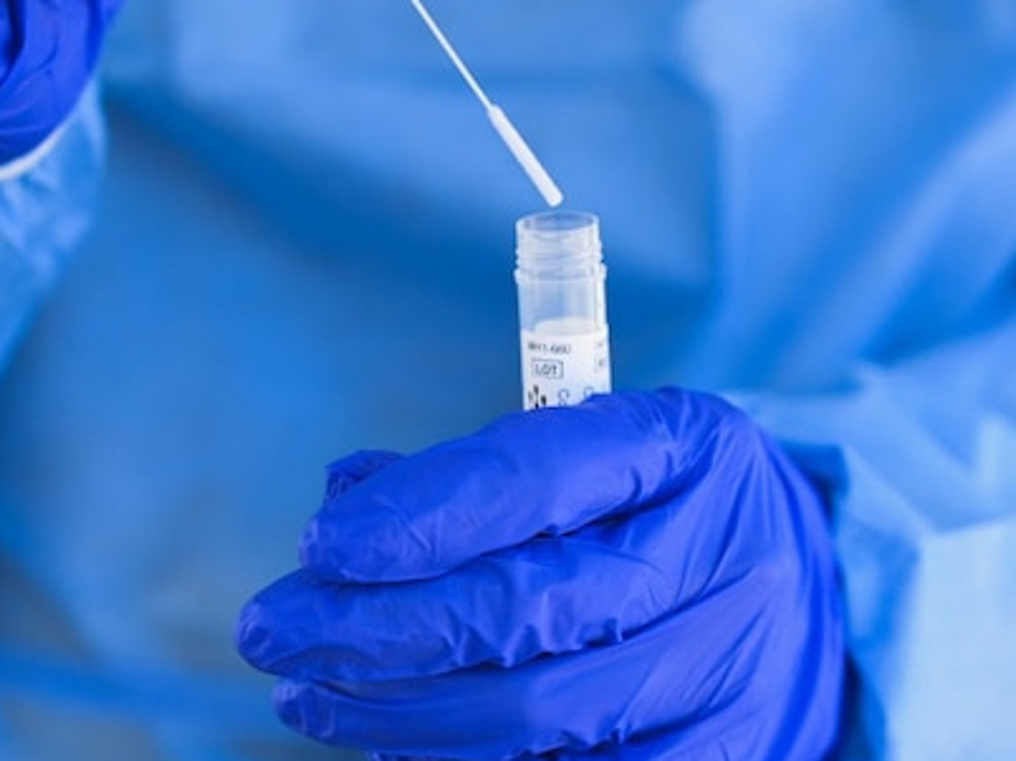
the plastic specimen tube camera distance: 553 millimeters
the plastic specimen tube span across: 16 millimeters
